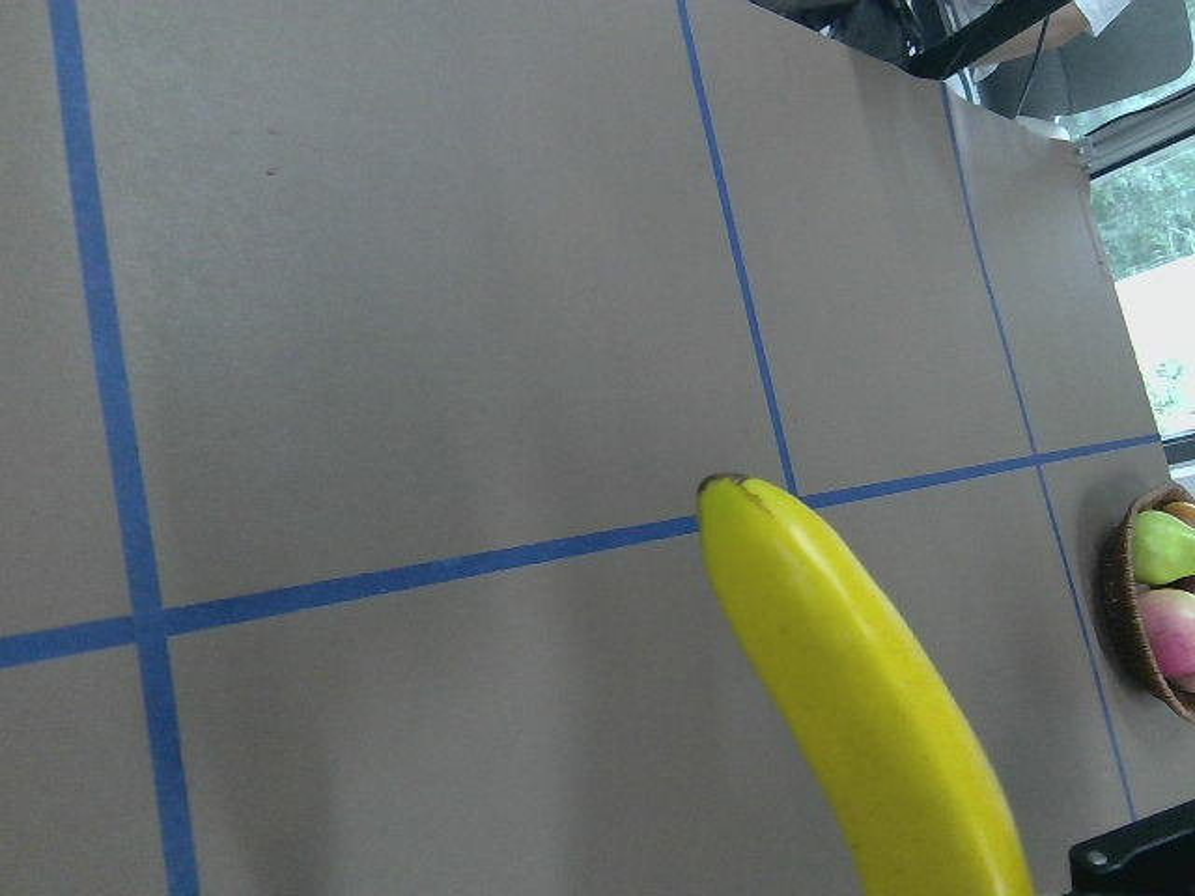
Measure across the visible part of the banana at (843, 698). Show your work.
Physical size ~ 3.7 cm
Opposite edges: (791, 725), (926, 658)
Size in pixels = sqrt((926 - 791)**2 + (725 - 658)**2) = 151 px
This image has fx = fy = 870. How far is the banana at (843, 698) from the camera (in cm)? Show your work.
Depth = focal length * physical size / size in pixels = 870 * 3.7 / 151 = 21.3 cm
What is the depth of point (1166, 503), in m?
1.005
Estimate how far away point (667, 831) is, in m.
0.440
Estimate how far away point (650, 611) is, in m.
0.467
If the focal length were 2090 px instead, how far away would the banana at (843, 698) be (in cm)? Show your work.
Depth = focal length * physical size / size in pixels = 2090 * 3.7 / 151 = 51.2 cm
